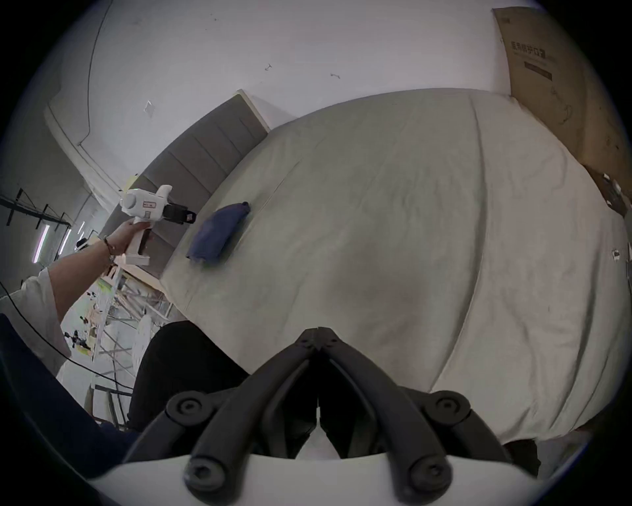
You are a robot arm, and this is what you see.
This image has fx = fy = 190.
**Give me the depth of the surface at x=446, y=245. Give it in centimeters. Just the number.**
21.2

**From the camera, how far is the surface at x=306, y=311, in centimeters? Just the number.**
25.5

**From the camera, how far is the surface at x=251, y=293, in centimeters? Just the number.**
32.3

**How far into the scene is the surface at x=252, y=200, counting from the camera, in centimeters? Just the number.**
53.0

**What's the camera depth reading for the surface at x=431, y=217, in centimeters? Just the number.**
24.3

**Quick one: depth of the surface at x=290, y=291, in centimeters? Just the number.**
28.8

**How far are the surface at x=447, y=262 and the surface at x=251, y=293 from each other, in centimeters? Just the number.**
31.7

